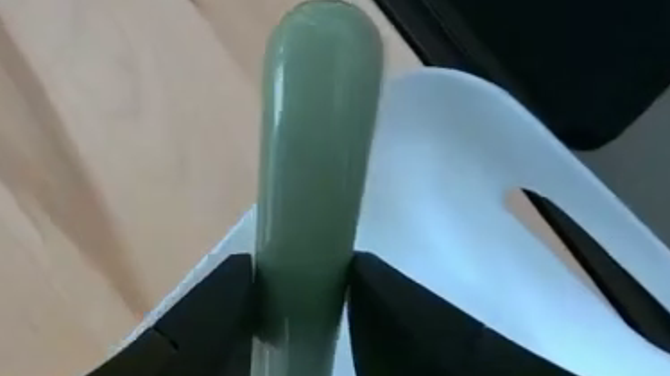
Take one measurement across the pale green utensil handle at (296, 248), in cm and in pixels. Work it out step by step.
Actual size ≈ 1.5 cm
Edge pixels: (255, 245), (351, 254)
Size in the image = √((351 - 255)² + (254 - 245)²) = 96 px
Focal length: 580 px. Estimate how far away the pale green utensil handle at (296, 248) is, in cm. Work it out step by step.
Distance = focal length × actual size / size in the image = 580 × 1.5 / 96 = 9.1 cm
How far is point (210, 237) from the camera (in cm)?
17.5
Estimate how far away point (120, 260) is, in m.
0.172
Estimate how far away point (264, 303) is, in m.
0.096
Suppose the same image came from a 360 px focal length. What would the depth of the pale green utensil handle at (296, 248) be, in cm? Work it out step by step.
Distance = focal length × actual size / size in the image = 360 × 1.5 / 96 = 5.6 cm
